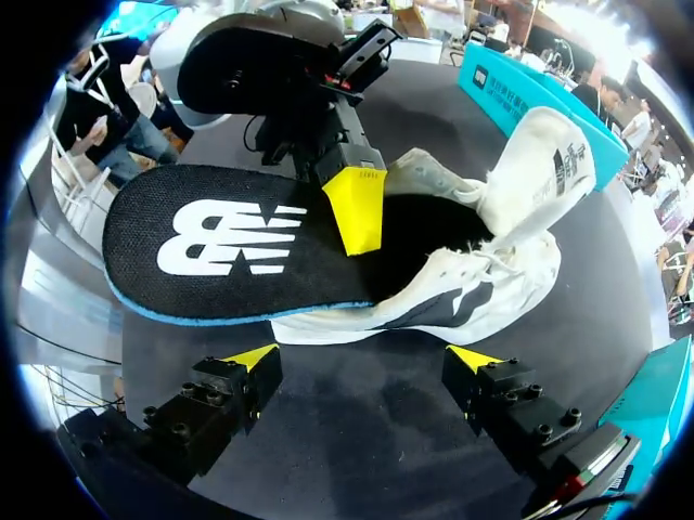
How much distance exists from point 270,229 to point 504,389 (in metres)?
0.106

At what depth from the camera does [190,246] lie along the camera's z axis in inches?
2.21

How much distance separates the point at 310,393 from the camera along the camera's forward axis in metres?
0.167

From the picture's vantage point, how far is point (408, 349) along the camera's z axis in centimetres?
18.3

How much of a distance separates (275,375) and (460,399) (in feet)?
0.313

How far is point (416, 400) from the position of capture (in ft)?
0.540

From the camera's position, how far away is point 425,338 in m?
0.186

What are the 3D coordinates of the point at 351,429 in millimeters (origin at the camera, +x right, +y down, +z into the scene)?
(-9, 136, 155)

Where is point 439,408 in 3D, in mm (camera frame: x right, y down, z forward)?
(66, 123, 161)

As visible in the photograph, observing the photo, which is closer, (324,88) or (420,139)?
(324,88)

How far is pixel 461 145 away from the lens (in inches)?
11.67

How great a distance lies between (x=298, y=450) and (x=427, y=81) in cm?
71.7

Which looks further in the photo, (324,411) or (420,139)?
(420,139)

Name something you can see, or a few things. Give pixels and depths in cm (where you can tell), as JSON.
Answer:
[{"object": "shoe", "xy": [488, 272]}, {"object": "insole", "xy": [229, 244], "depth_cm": 6.6}]

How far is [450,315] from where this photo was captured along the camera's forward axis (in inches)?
5.12

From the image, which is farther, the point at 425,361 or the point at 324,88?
the point at 425,361

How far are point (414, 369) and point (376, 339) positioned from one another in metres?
0.042

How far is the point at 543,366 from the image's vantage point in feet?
0.550
